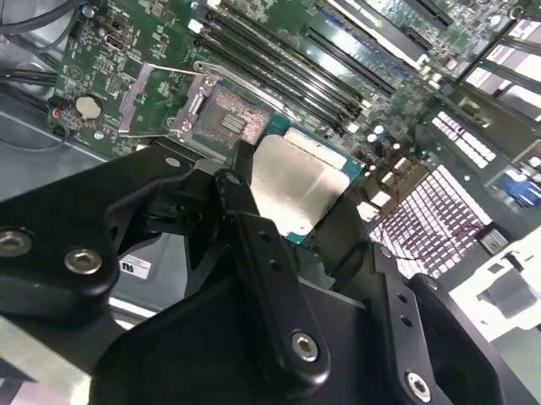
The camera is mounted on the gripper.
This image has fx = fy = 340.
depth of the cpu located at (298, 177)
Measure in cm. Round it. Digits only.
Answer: 14
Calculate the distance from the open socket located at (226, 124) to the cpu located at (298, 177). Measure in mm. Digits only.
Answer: 170
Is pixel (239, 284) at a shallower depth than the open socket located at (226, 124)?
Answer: yes
